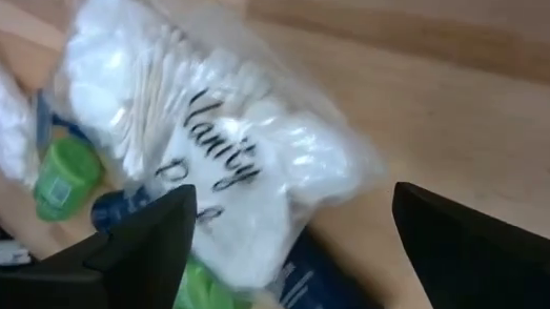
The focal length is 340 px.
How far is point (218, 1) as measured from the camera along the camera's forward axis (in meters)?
0.138

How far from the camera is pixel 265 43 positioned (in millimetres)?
134

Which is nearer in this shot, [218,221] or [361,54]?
[361,54]

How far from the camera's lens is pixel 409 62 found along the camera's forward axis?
0.109 m

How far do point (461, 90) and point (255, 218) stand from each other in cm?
8.3

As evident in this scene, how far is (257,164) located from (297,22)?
0.054 meters

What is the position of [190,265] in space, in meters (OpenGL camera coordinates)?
(-0.046, -0.061, -0.190)

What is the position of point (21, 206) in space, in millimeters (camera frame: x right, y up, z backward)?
(-274, -56, -365)

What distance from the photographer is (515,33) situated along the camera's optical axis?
0.303 feet

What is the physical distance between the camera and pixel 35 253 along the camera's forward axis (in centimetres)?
40.1

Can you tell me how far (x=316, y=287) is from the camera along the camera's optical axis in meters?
0.142

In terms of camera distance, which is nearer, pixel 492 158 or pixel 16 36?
pixel 492 158

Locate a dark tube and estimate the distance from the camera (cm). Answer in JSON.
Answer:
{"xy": [326, 285], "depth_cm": 14.2}

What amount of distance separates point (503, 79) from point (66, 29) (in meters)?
0.224

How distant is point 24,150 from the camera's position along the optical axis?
0.834 ft

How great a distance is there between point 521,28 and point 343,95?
55 mm

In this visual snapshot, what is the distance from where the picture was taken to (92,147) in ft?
0.761

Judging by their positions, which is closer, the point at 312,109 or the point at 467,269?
the point at 467,269
